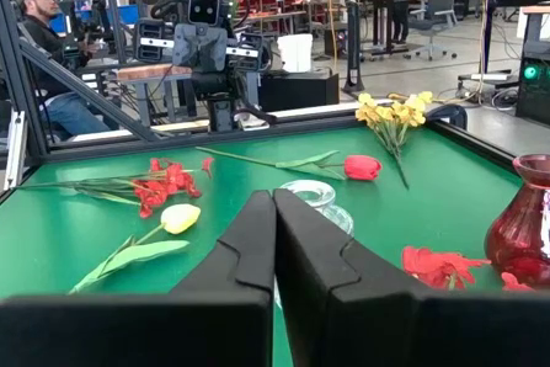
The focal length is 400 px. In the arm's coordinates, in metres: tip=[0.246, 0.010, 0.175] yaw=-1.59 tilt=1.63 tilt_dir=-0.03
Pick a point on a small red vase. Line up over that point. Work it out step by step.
Small red vase: pixel (537, 244)
Where the gripper would land: below the picture
Offset right in the picture ≈ 0.227 m
Offset up in the picture ≈ 0.174 m
Picture right, in the arm's axes = (cos(yaw), sin(yaw)) = (cos(-1.59), sin(-1.59)) = (-0.019, -1.000)
Picture up, in the arm's axes = (-sin(yaw), cos(yaw)) = (1.000, -0.019)
Move = offset right * picture right + offset up * picture up = 0.227 * (-0.019, -1.000) + 0.174 * (1.000, -0.019) = (0.170, -0.230) m
New position = tip + move = (0.246, 0.010) + (0.170, -0.230) = (0.416, -0.220) m
Length of the move = sqrt(0.170^2 + (-0.230)^2) = 0.286 m
Lined up before moving (within 0.02 m)? 0.286 >= 0.02, so no
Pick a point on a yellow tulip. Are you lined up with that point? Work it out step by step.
Yellow tulip: pixel (181, 214)
Where the gripper would land: below the picture
Offset right in the picture ≈ -0.075 m
Offset up in the picture ≈ 0.332 m
Picture right, in the arm's axes = (cos(yaw), sin(yaw)) = (cos(-1.59), sin(-1.59)) = (-0.019, -1.000)
Picture up, in the arm's axes = (-sin(yaw), cos(yaw)) = (1.000, -0.019)
Move = offset right * picture right + offset up * picture up = -0.075 * (-0.019, -1.000) + 0.332 * (1.000, -0.019) = (0.333, 0.069) m
New position = tip + move = (0.246, 0.010) + (0.333, 0.069) = (0.579, 0.079) m
Length of the move = sqrt(0.333^2 + 0.069^2) = 0.340 m
Lined up (within 0.02 m)? 0.340 >= 0.02, so no
